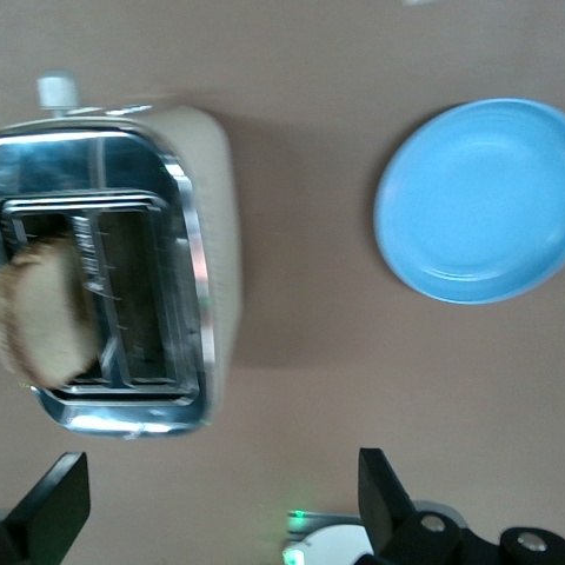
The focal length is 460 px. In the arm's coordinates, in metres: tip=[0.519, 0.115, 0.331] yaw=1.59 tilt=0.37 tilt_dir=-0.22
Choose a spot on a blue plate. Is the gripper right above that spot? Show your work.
Blue plate: pixel (489, 200)
Spot straight below the gripper: (274, 207)
Error right in the picture ≈ 0.207 m
Error up in the picture ≈ 0.011 m
Picture right, in the arm's axes = (cos(yaw), sin(yaw)) = (cos(1.59), sin(1.59)) = (-0.019, 1.000)
Picture up, in the arm's axes = (-sin(yaw), cos(yaw)) = (-1.000, -0.019)
Move = error right × picture right + error up × picture up = 0.207 × (-0.019, 1.000) + 0.011 × (-1.000, -0.019) = (-0.015, 0.207) m
Goal = tip + move = (0.519, 0.115) + (-0.015, 0.207) = (0.504, 0.322) m
Distance to move = √((-0.015)² + 0.207²) = 0.208 m
Lined up (within 0.02 m)? 0.208 ≥ 0.02, so no
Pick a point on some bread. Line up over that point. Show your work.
Bread: pixel (41, 320)
Spot straight below the gripper: (274, 207)
Error right in the picture ≈ -0.142 m
Error up in the picture ≈ -0.018 m
Picture right, in the arm's axes = (cos(yaw), sin(yaw)) = (cos(1.59), sin(1.59)) = (-0.019, 1.000)
Picture up, in the arm's axes = (-sin(yaw), cos(yaw)) = (-1.000, -0.019)
Move = error right × picture right + error up × picture up = -0.142 × (-0.019, 1.000) + (-0.018) × (-1.000, -0.019) = (0.021, -0.142) m
Goal = tip + move = (0.519, 0.115) + (0.021, -0.142) = (0.540, -0.027) m
Distance to move = √(0.021² + (-0.142)²) = 0.144 m
Lined up to begin with (within 0.02 m)? 0.144 ≥ 0.02, so no
